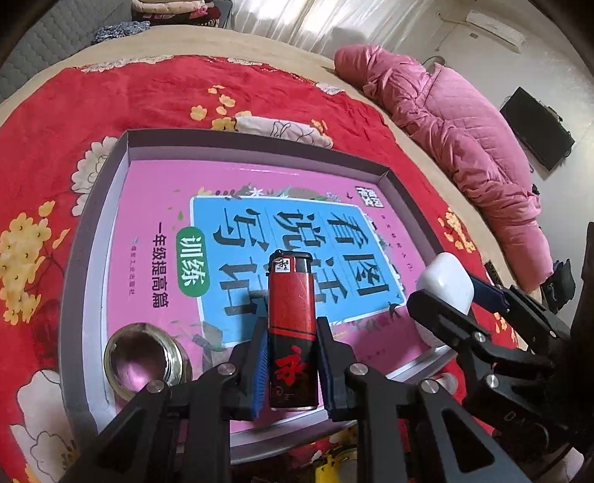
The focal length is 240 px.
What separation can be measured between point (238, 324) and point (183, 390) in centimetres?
6.4

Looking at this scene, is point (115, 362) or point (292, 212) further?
point (292, 212)

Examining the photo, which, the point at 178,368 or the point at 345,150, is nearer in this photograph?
the point at 178,368

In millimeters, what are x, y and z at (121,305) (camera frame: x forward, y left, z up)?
(102, 98, -33)

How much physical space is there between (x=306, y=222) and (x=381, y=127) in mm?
435

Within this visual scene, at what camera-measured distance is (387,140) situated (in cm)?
44.5

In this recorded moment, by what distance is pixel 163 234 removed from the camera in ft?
0.46

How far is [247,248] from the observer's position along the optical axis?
0.16m

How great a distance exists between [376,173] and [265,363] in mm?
264

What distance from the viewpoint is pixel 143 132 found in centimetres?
15.4

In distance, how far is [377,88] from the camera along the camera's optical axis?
711 millimetres

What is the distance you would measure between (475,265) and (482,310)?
9.0 centimetres

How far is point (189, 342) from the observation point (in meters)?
0.11

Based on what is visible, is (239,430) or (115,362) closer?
(115,362)

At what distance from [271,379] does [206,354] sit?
1.50 inches

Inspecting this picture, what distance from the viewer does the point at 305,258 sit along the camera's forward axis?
12.1 centimetres

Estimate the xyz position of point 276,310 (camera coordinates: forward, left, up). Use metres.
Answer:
(0.106, 0.010, -0.032)

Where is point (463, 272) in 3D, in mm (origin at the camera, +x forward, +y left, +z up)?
(132, -114, -19)

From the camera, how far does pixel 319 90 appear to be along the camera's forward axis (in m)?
0.48

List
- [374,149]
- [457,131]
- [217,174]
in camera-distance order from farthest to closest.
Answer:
[457,131] > [374,149] > [217,174]

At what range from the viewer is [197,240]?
147 mm

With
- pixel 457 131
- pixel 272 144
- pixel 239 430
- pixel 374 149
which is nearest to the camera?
pixel 239 430

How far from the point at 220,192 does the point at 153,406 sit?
0.524ft
